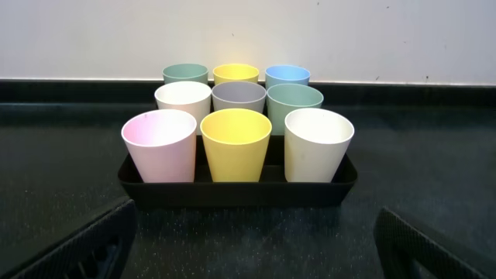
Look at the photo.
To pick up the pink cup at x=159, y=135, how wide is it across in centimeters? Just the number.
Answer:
6.6
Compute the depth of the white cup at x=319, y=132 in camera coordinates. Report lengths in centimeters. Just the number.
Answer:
29.4
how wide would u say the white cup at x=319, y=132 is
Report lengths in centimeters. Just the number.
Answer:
6.4
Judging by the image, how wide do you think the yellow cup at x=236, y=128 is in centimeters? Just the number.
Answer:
6.2
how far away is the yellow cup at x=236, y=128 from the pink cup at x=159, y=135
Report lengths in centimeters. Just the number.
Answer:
8.8
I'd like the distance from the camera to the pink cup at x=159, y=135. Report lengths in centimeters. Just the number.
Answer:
28.1
